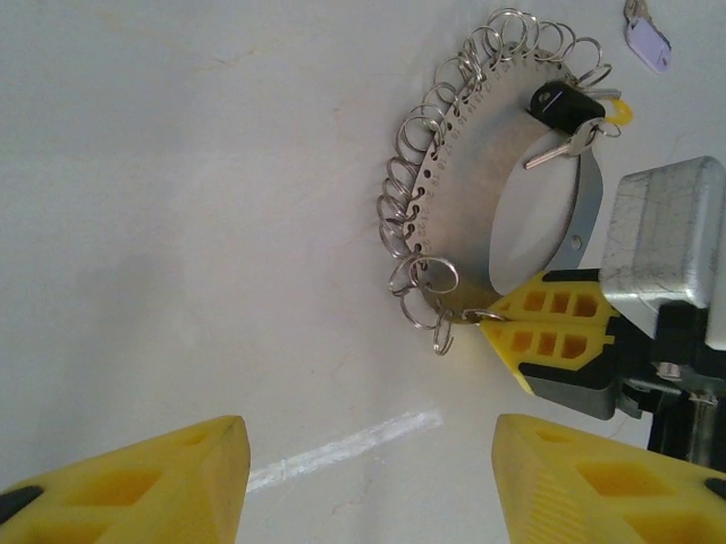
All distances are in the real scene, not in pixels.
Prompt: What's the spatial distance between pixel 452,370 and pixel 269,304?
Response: 9.9 cm

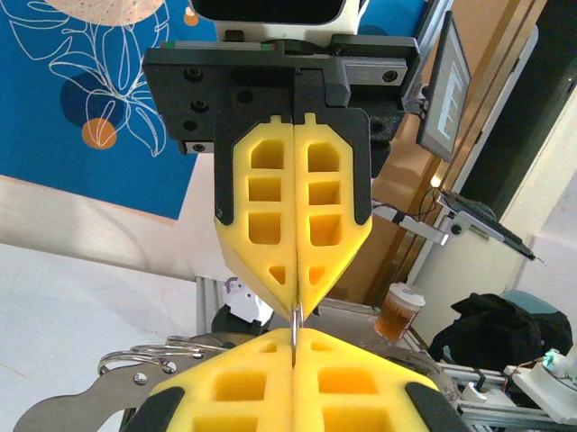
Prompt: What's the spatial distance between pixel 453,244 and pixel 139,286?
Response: 214.2 cm

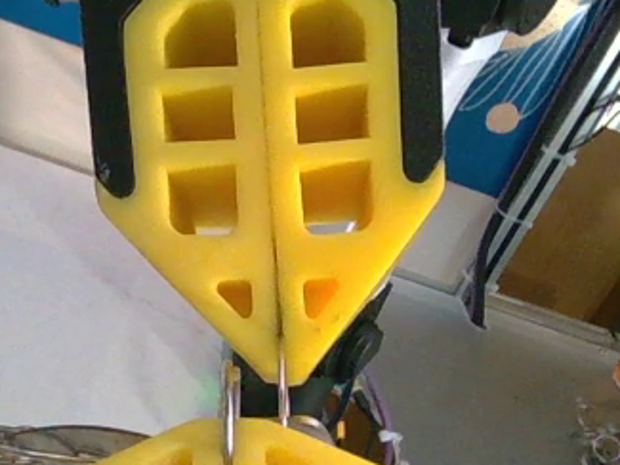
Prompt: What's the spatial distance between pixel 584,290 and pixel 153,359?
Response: 78.8 cm

